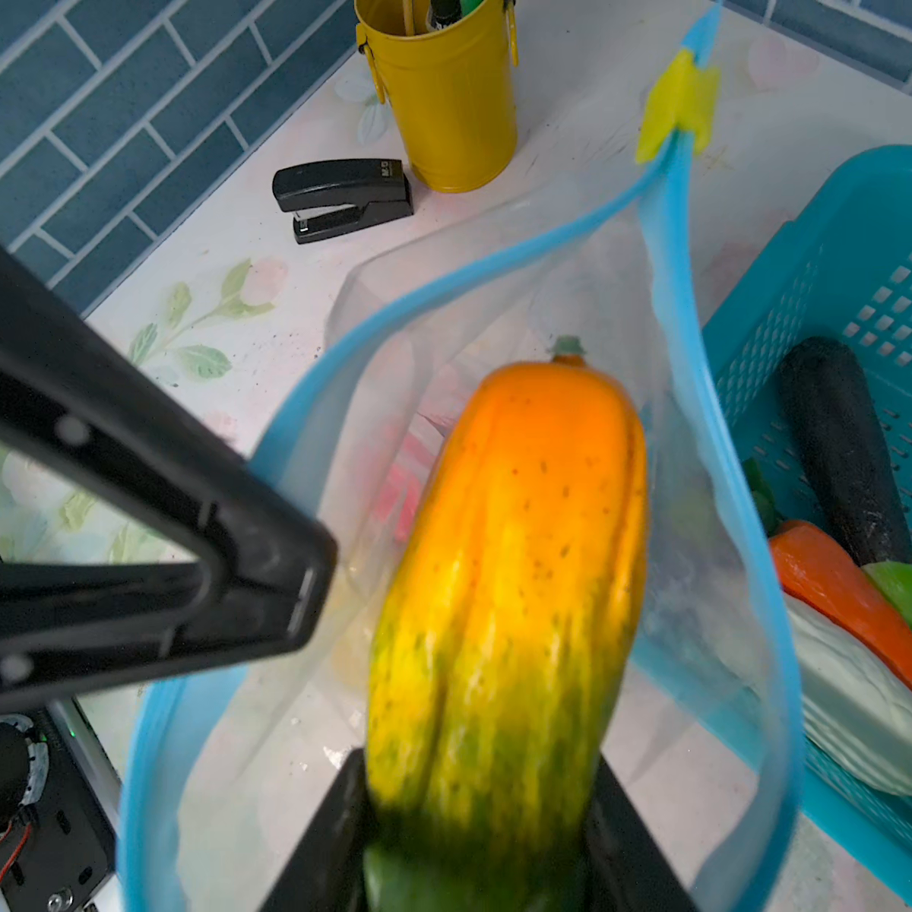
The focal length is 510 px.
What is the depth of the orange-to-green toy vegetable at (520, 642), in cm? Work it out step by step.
Physical size ≈ 3.5 cm
Opposite edges: (381, 610), (625, 666)
Size in the image = √((625 − 381)² + (666 − 610)²) = 250 px
Distance from the camera = focal length × physical size ÷ size in the image = 510 × 3.5 ÷ 250 = 7.1 cm
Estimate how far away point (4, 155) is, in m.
0.394
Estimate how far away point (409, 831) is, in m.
0.067
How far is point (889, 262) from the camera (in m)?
0.275
